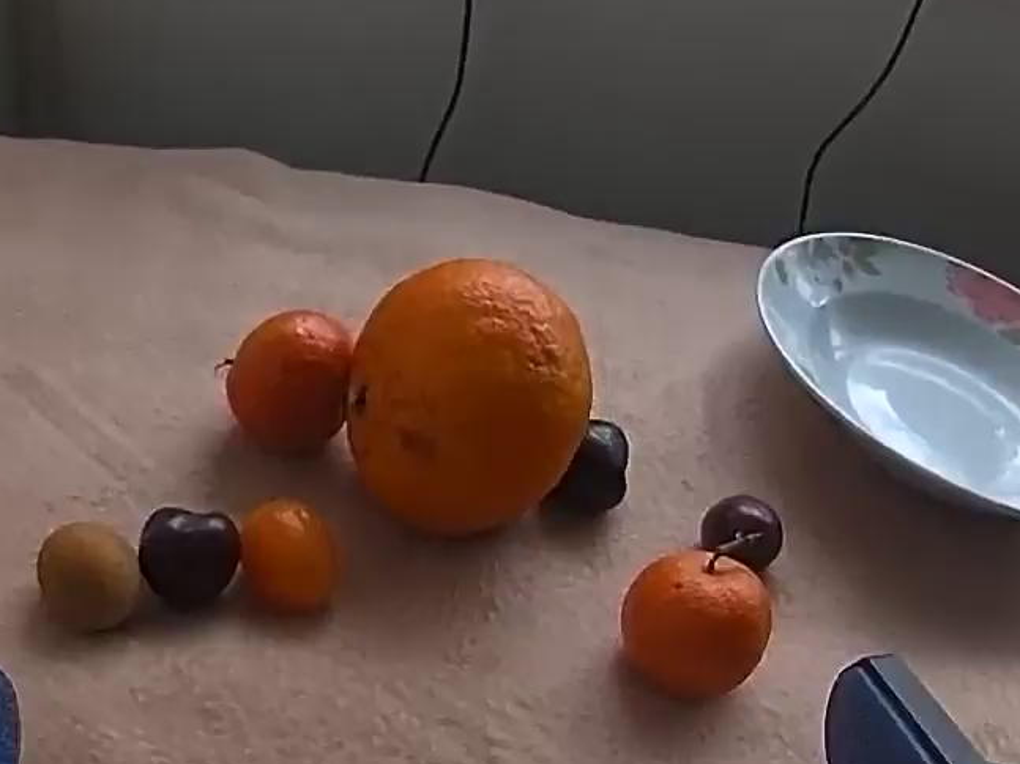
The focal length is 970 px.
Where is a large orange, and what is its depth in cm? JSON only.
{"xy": [472, 364], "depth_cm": 23.2}
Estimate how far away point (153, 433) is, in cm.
27.6
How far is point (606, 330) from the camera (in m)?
0.36
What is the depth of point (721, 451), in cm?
30.9
